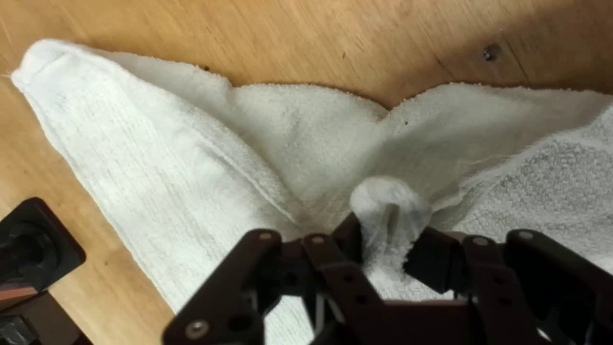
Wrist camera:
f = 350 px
pixel column 566, row 126 compared to pixel column 299, row 129, nearer:
pixel column 566, row 126
distance camera to pixel column 377, row 128 (inches):
8.2
pixel column 542, row 61 distance from lens (inches):
7.7
depth offset pixel column 15, row 302 relative to pixel column 89, row 250 (inches):
22.1
pixel column 566, row 126 to pixel column 89, row 250 dist (inches):
14.8
depth reading for pixel column 193, row 37 (inches):
9.3
